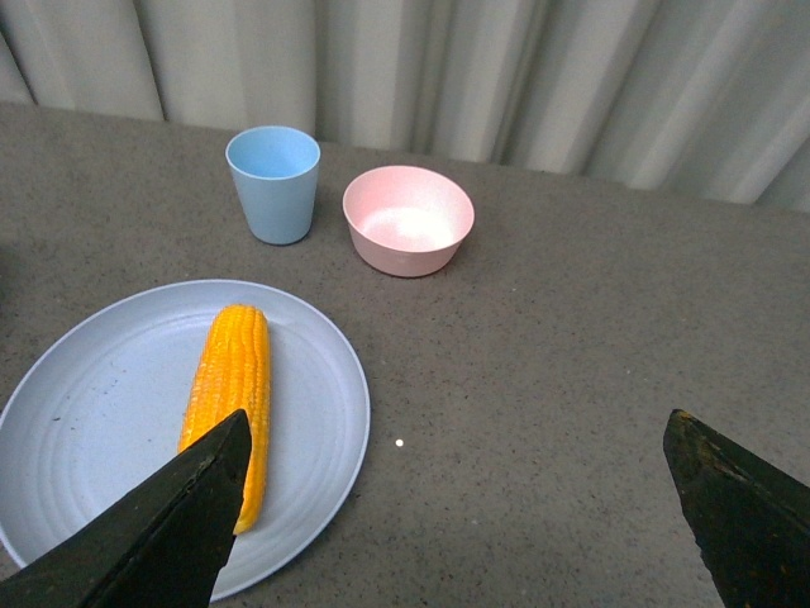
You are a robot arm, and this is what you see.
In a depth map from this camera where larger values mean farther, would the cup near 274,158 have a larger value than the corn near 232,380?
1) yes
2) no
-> 1
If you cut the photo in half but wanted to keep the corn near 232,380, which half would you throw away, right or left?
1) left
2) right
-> 2
